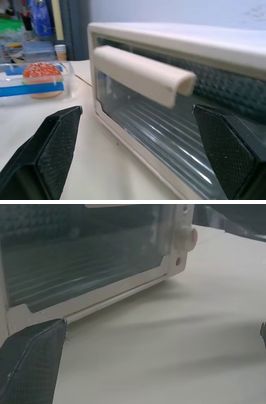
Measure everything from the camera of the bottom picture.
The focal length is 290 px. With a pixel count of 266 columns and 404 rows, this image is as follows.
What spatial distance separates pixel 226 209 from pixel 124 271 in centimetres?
12.8

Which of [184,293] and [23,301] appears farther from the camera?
[184,293]

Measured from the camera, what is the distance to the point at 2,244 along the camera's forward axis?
218mm

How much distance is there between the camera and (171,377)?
259mm

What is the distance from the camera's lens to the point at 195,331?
1.097 ft

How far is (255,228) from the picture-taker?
0.925 ft

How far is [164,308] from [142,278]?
49 mm

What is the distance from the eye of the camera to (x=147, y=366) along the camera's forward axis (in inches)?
10.72

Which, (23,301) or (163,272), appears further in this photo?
(163,272)

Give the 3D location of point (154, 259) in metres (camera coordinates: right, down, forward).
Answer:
(0.027, -0.056, 0.369)

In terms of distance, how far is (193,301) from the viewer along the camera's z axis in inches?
15.59

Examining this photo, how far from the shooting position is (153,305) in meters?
0.382

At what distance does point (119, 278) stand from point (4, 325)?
140 mm

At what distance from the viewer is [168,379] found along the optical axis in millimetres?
258

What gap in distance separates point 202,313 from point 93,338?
0.148 metres

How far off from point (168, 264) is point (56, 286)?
175 millimetres

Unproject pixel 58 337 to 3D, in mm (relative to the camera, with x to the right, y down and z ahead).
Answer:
(-23, 11, 91)

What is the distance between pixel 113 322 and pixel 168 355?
82 mm

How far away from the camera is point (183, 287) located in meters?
0.434

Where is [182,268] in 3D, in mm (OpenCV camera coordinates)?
(73, -51, 426)
